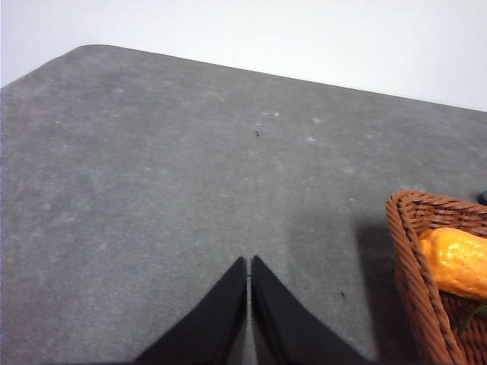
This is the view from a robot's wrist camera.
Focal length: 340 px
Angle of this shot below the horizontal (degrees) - 34 degrees
